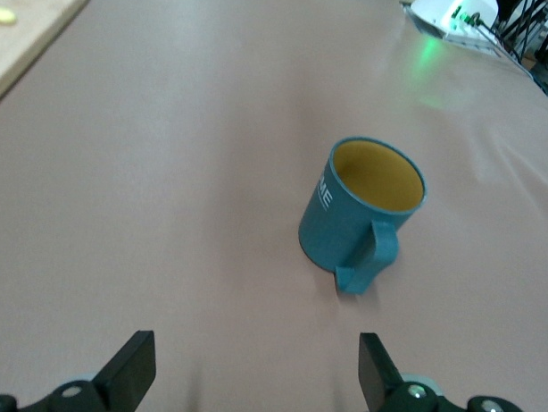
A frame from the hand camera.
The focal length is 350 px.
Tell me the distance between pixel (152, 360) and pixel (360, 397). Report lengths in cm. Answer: About 16.1 cm apart.
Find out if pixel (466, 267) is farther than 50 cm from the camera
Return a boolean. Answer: false
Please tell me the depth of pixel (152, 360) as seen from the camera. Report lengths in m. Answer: Roughly 0.148 m.
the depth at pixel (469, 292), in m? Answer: It's about 0.323 m away.
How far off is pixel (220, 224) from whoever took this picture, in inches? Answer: Close to 12.1 in.
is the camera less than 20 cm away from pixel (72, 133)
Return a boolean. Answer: false
